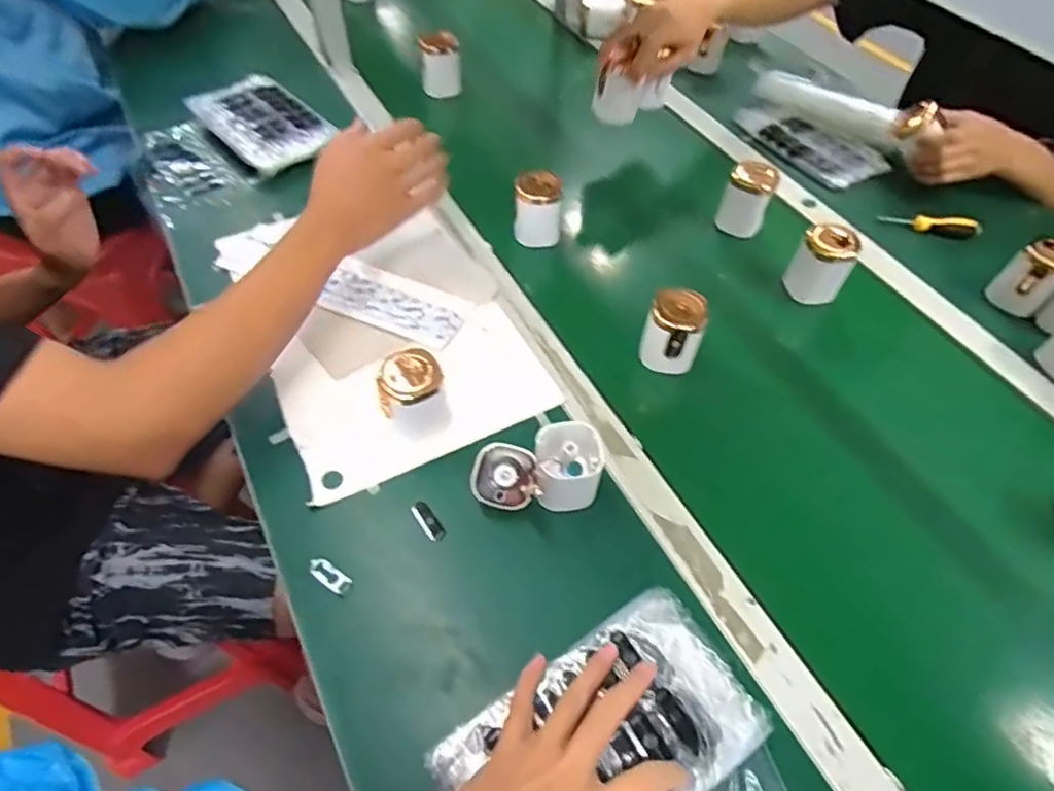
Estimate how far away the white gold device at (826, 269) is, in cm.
70.1
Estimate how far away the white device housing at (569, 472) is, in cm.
52.8
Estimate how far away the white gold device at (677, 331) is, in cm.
62.0
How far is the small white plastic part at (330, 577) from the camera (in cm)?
49.4
